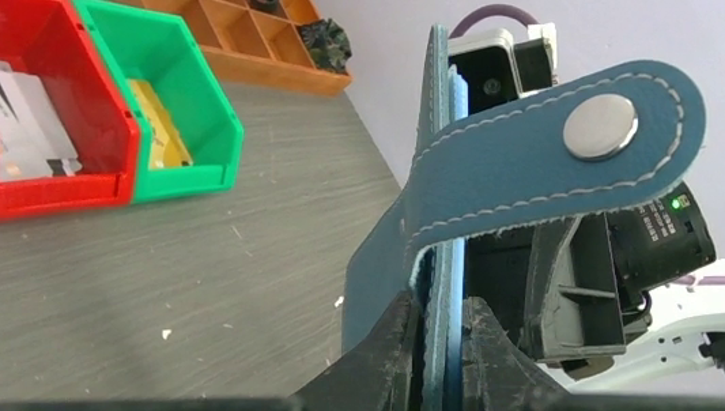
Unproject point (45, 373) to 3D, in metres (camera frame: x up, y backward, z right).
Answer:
(-0.120, -0.446, -0.223)

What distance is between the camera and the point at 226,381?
54.6 cm

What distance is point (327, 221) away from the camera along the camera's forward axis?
0.783 meters

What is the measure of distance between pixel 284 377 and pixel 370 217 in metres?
0.325

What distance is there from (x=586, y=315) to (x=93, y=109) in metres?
0.458

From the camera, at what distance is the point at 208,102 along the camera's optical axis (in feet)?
2.078

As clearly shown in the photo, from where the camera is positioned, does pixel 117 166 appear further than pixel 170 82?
No

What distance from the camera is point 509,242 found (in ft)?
0.832

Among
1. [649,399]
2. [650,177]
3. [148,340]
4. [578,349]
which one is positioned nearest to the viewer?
[649,399]

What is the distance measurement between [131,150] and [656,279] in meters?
0.424

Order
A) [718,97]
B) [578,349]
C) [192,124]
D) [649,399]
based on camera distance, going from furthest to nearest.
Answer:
1. [718,97]
2. [192,124]
3. [578,349]
4. [649,399]

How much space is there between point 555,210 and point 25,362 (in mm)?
449

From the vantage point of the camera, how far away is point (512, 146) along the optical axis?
105mm

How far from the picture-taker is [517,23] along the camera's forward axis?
34.06 inches

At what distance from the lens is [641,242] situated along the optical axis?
11.71 inches

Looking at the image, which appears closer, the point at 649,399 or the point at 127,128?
the point at 649,399

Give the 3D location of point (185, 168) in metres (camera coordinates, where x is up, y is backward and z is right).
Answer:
(0.034, -0.584, -0.163)

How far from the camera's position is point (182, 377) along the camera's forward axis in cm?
51.8

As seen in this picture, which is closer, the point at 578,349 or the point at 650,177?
the point at 650,177

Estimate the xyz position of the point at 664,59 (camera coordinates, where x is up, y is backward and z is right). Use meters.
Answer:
(0.201, -0.760, 0.413)

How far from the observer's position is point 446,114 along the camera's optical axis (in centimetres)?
13.4

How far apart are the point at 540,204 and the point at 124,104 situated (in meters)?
0.493

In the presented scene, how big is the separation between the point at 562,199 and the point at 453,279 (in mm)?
32
